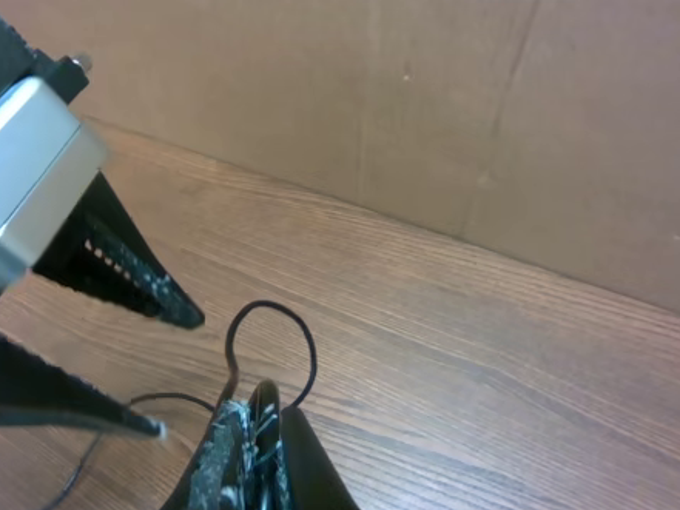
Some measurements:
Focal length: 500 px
straight-line distance the surface at (82, 144) to the brown cardboard panel at pixel (481, 97) ... 463 millimetres
Distance (the surface at (205, 327), the surface at (520, 352)) ... 366 millimetres
distance from camera to the brown cardboard panel at pixel (481, 97) ... 507 millimetres
viewer distance to the surface at (205, 327) ... 607 millimetres
Euclidean the surface at (364, 182)–the surface at (585, 144) ... 263 millimetres
the surface at (364, 182)/the surface at (585, 144) farther from lens ... The surface at (364, 182)
measured depth of the surface at (452, 73) ... 500 millimetres
the surface at (520, 352) range from camera ... 589 millimetres
